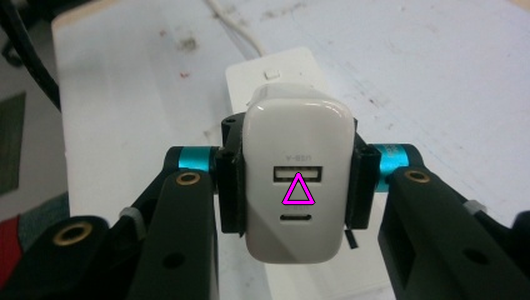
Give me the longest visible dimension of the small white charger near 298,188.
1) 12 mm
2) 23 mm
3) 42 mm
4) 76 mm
3

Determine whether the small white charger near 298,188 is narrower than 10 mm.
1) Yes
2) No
2

